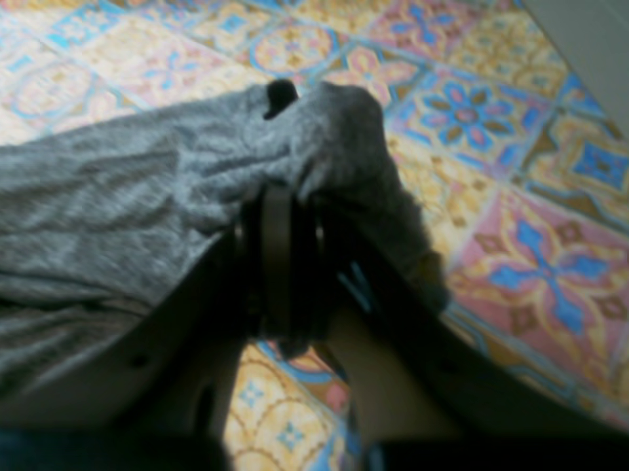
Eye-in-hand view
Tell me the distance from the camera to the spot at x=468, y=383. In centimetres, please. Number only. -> 5.5
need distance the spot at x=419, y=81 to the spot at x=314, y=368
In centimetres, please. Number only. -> 24.3
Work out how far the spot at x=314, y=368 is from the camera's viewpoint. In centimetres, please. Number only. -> 18.6
